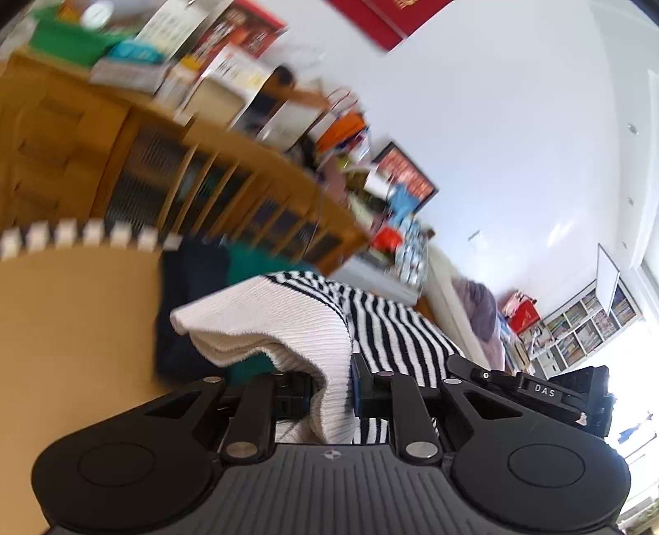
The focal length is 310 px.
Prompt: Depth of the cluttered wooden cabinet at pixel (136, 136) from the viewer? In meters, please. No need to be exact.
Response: Around 0.57 m.

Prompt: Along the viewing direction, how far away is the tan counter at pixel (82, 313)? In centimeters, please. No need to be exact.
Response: Around 28 cm.

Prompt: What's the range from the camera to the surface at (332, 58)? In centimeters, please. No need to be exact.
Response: Around 85 cm.

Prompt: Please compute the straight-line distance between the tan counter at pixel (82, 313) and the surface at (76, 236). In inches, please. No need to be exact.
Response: Around 5 in.

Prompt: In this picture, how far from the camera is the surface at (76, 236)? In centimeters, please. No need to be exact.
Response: Around 31 cm.

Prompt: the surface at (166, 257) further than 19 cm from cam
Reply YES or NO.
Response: YES.

